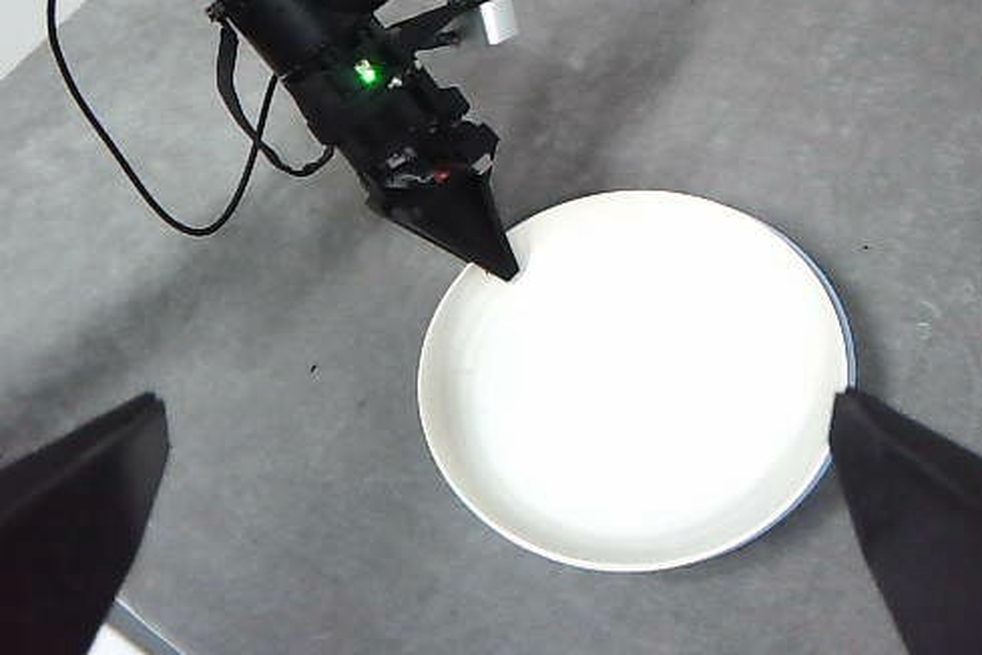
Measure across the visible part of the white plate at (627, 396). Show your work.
Physical size ≈ 19.7 cm
Edges: (580, 564), (683, 195)
Apparent size = √((683 - 580)² + (564 - 195)²) = 383 px
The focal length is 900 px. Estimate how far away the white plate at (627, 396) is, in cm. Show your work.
Distance from the camera = focal length × physical size / apparent size = 900 × 19.7 / 383 = 46.3 cm
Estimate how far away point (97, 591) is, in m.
0.106
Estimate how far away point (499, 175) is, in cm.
57.3
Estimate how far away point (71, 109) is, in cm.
75.2
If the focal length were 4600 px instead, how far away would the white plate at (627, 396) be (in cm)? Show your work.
Distance from the camera = focal length × physical size / apparent size = 4600 × 19.7 / 383 = 236.6 cm
